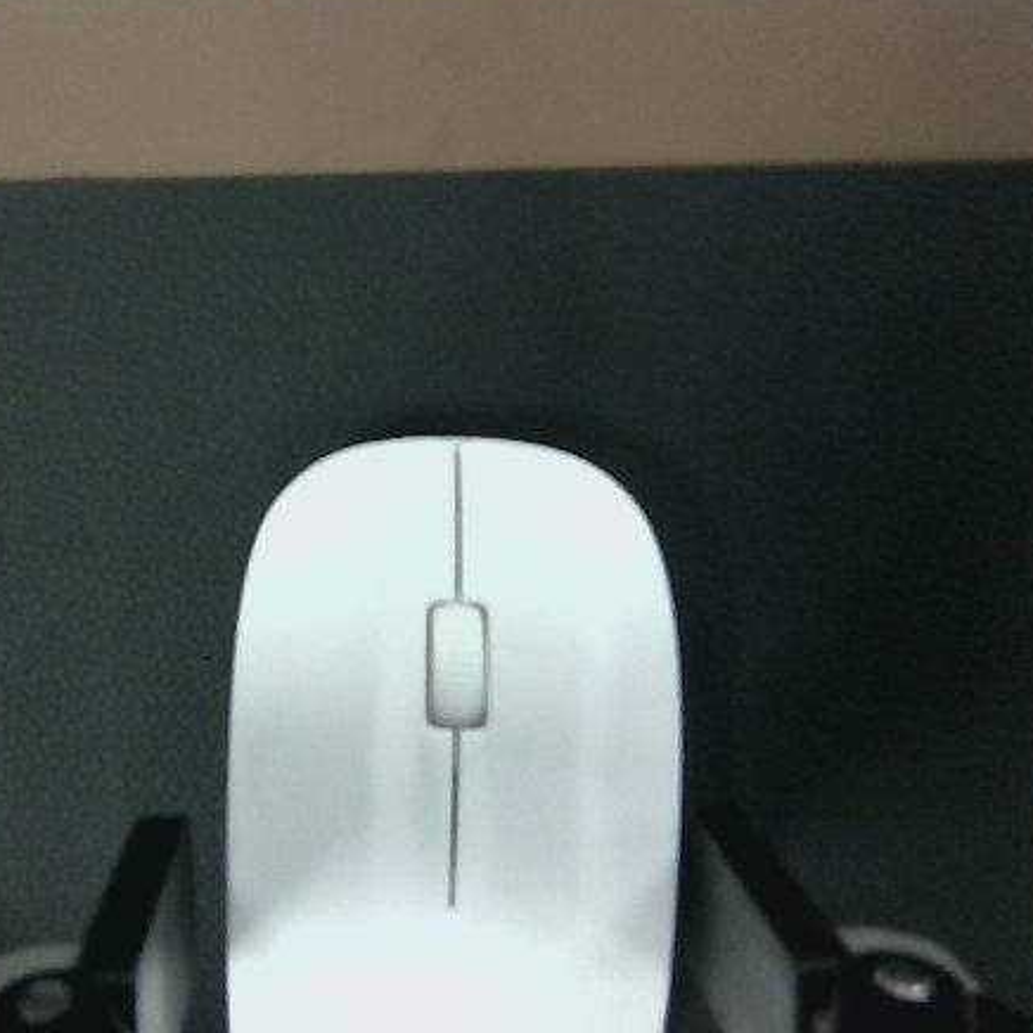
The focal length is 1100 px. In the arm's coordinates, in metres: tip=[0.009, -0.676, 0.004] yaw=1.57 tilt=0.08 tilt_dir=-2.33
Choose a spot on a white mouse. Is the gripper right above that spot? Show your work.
White mouse: at (456, 749)
Where the gripper would land: (434, 861)
Error right in the image: about 0.004 m
Error up in the image: about 0.022 m
Image right, in the arm's axes = (cos(yaw), sin(yaw)) = (cos(1.57), sin(1.57)) = (0.001, 1.000)
Image up, in the arm's axes = (-sin(yaw), cos(yaw)) = (-1.000, 0.001)
Move = error right * image right + error up * image up = 0.004 * (0.001, 1.000) + 0.022 * (-1.000, 0.001) = (-0.022, 0.004) m
New position = tip + move = (0.009, -0.676) + (-0.022, 0.004) = (-0.013, -0.672) m
Length of the move = sqrt((-0.022)^2 + 0.004^2) = 0.022 m
Lined up (within 0.02 m)? 0.022 >= 0.02, so no
